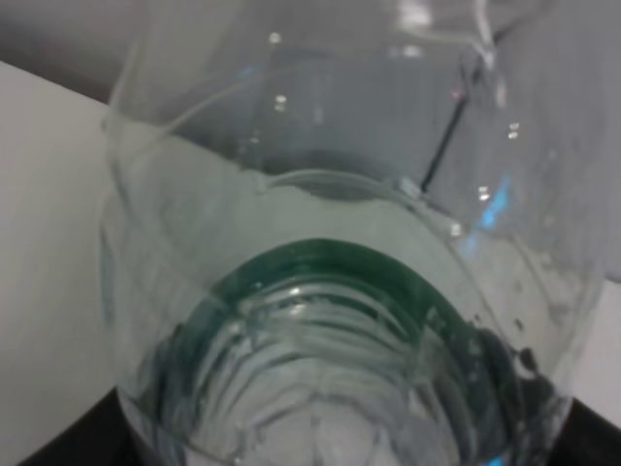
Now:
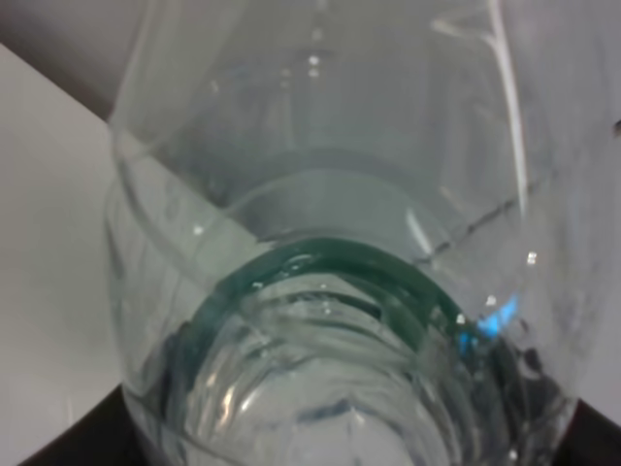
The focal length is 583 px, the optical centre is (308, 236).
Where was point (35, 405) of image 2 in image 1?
[34, 362]
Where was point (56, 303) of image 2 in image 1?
[45, 267]
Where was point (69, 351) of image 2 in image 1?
[63, 309]
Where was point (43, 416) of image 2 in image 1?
[43, 371]
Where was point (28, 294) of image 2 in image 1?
[17, 265]
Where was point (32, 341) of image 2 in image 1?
[25, 306]
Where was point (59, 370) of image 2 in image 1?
[55, 327]
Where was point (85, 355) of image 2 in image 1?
[80, 309]
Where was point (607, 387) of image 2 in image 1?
out of view
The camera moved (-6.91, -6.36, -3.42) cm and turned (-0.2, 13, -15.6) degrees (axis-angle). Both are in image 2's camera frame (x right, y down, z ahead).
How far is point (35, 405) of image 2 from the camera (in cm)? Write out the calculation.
In image 1: (34, 362)
Lens distortion: small
Corrected for the turn = (34, 362) rotated by (0.2, -13, 15.6) degrees = (-178, 269)
Parallax in x = -178 - 35 = -213 px
Pixels from centre = -178 - 308 = -486 px
Depth = (focal length * move right - pixels from centre * move ahead) / parallax = (583 * (-6.91) - (-486) * (-3.42)) / (-213) = (-4028.53 - 1662.12) / (-213) = -5690.65 / (-213) = 26.7 cm
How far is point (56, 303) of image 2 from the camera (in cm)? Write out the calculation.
In image 1: (45, 267)
Lens distortion: small
Corrected for the turn = (45, 267) rotated by (0.2, -13, 15.6) degrees = (-132, 167)
Parallax in x = -132 - 56 = -188 px
Pixels from centre = -132 - 308 = -440 px
Depth = (focal length * move right - pixels from centre * move ahead) / parallax = (583 * (-6.91) - (-440) * (-3.42)) / (-188) = (-4028.53 - 1504.8) / (-188) = -5533.33 / (-188) = 29.4 cm
